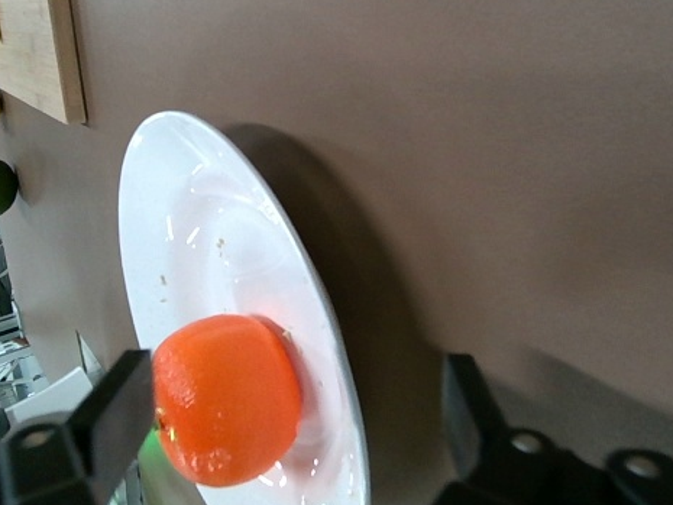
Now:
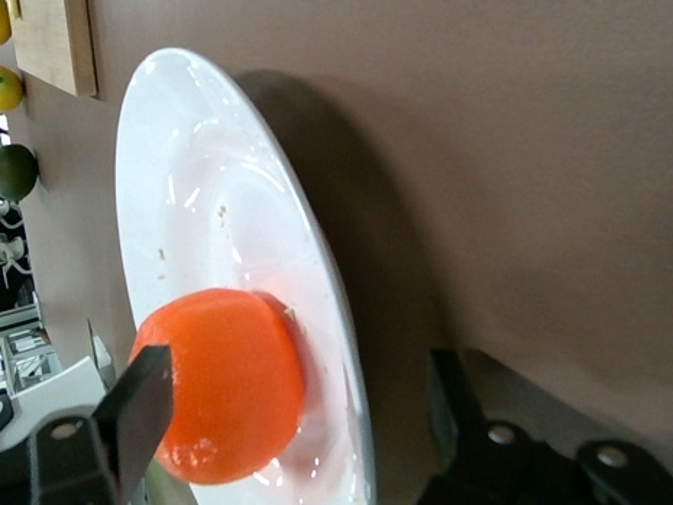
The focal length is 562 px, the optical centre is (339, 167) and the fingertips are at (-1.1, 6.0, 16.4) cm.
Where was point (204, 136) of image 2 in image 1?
[202, 181]
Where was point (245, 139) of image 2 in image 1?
[240, 185]
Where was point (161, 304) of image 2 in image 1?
[169, 329]
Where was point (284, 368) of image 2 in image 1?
[284, 384]
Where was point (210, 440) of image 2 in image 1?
[225, 449]
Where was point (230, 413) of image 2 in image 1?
[240, 425]
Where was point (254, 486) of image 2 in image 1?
[259, 487]
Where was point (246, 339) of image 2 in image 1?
[250, 360]
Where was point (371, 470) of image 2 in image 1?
[365, 468]
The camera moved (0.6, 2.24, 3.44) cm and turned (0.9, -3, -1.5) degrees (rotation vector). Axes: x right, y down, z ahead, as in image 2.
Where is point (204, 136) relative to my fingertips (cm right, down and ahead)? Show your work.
In image 1: (202, 181)
Lens distortion: small
Without the rotation = (202, 181) rotated by (-0.9, 3, 1.5) degrees = (232, 186)
Shift in y = 186 - 136 = 50 px
Pixels from centre = 186 - 167 = 19 px
Depth = (focal length × move down - pixels from centre × move ahead) / shift = (562 × 2.24 - 19 × 3.44) / 50 = (1258.88 - 65.36) / 50 = 1193.52 / 50 = 23.9 cm
Right of the camera = (x - centre x) × depth / focal length = (204 - 339) × 23.9 / 562 = -5.7 cm
Down from the camera = (y - centre y) × depth / focal length = (136 - 167) × 23.9 / 562 = -1.3 cm
Offset = (right, down, depth) - fingertips = (-5.7, -1.3, 23.9) - (-1.1, 6.0, 16.4) = (-4.6, -7.3, 7.5) cm
Between the fingers? no
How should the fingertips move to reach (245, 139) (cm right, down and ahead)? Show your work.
In image 1: (240, 185)
Lens distortion: small
Without the rotation = (240, 185) rotated by (-0.9, 3, 1.5) degrees = (269, 191)
Shift in y = 191 - 139 = 52 px
Pixels from centre = 191 - 167 = 24 px
Depth = (focal length × move down - pixels from centre × move ahead) / shift = (562 × 2.24 - 24 × 3.44) / 52 = (1258.88 - 82.56) / 52 = 1176.32 / 52 = 22.6 cm
Right of the camera = (x - centre x) × depth / focal length = (245 - 339) × 22.6 / 562 = -3.8 cm
Down from the camera = (y - centre y) × depth / focal length = (139 - 167) × 22.6 / 562 = -1.1 cm
Offset = (right, down, depth) - fingertips = (-3.8, -1.1, 22.6) - (-1.1, 6.0, 16.4) = (-2.7, -7.1, 6.2) cm
Between the fingers? no
